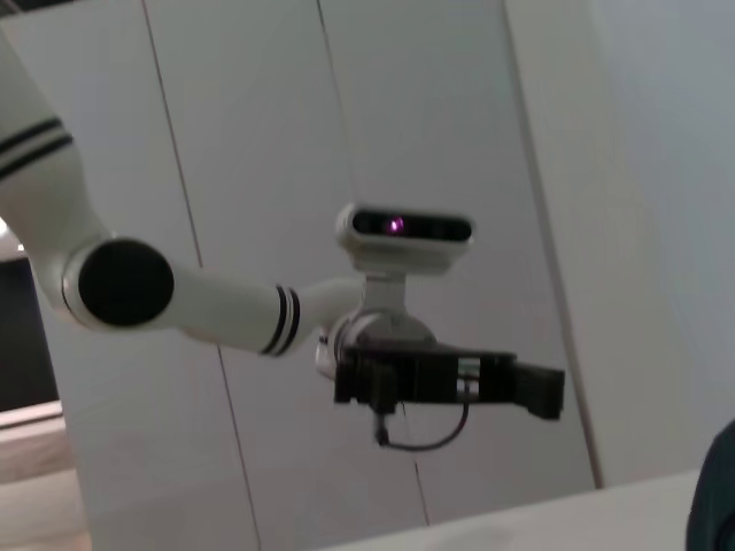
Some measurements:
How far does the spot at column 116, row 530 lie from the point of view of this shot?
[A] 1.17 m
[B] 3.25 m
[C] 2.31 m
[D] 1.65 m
[D] 1.65 m
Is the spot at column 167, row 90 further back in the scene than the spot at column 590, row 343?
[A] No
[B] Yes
[B] Yes
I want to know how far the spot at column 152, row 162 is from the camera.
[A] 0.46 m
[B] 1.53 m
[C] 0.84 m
[B] 1.53 m
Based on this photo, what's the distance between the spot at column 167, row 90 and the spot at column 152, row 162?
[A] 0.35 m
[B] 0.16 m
[B] 0.16 m
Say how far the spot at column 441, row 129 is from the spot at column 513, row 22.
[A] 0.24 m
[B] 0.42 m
[A] 0.24 m
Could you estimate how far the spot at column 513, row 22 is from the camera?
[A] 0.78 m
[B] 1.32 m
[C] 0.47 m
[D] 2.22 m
[B] 1.32 m
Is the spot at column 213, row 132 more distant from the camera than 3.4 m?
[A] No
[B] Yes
[A] No
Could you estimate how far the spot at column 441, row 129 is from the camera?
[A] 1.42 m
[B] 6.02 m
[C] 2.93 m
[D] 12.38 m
[A] 1.42 m
